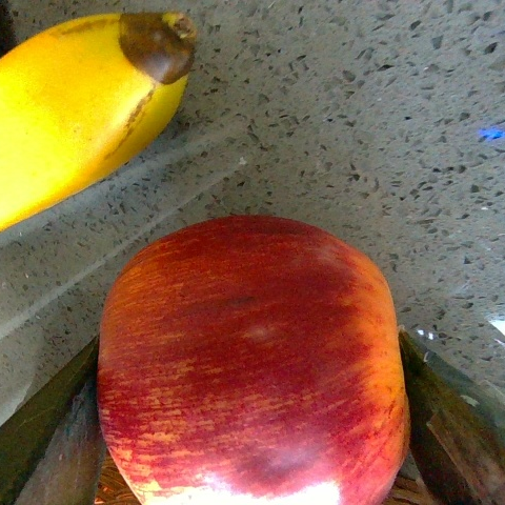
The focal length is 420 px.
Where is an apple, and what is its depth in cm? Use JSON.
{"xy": [249, 378], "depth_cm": 6.8}
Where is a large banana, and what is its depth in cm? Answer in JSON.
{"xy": [72, 104], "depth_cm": 8.5}
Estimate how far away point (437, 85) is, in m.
0.10
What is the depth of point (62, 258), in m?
0.16
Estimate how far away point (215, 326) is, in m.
0.07
